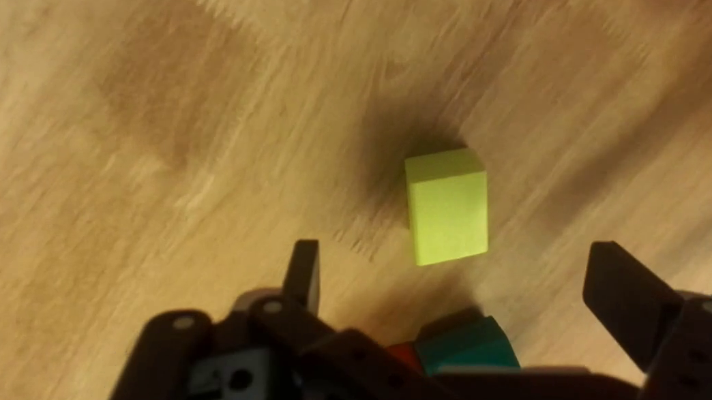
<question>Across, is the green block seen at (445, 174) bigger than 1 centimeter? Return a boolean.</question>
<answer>True</answer>
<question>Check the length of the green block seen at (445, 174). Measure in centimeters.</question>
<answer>4.2</answer>
